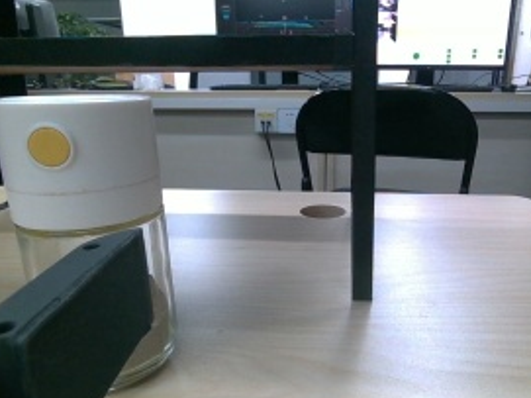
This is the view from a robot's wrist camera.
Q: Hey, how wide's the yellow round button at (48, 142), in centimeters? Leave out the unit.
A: 1.7
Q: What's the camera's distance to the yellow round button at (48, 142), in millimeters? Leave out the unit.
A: 164
